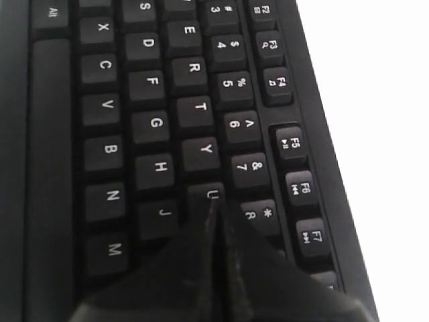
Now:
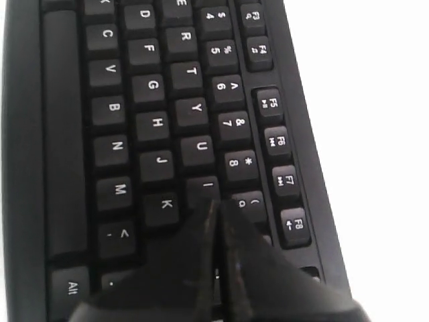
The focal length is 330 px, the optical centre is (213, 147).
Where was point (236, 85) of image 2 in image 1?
[252, 123]
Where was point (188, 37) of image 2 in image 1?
[197, 68]
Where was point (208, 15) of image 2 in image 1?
[220, 44]
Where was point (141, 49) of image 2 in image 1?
[143, 83]
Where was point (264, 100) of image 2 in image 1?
[284, 140]
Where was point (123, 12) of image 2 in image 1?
[124, 40]
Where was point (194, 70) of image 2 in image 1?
[203, 106]
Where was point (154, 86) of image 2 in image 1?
[157, 124]
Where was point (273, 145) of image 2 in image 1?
[297, 194]
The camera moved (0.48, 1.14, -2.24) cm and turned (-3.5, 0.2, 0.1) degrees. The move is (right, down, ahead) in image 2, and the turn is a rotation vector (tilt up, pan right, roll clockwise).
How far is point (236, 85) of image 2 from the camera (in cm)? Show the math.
In image 1: (252, 123)
Lens distortion: small
With the camera's turn undone = (252, 123) rotated by (3.5, -0.2, -0.1) degrees = (251, 103)
Parallax in y = 103 - 85 = 18 px
Pixels from centre = 103 - 147 = -44 px
Depth = (focal length * move down - pixels from centre * move ahead) / parallax = (330 * 1.14 - (-44) * (-2.24)) / 18 = (376.2 - 98.56) / 18 = 277.64 / 18 = 15.4 cm
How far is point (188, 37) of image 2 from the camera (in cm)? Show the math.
In image 1: (197, 68)
Lens distortion: small
With the camera's turn undone = (197, 68) rotated by (3.5, -0.2, -0.1) degrees = (195, 46)
Parallax in y = 46 - 37 = 9 px, too small to triangulate
Depth by eye ≈ 16.5 cm
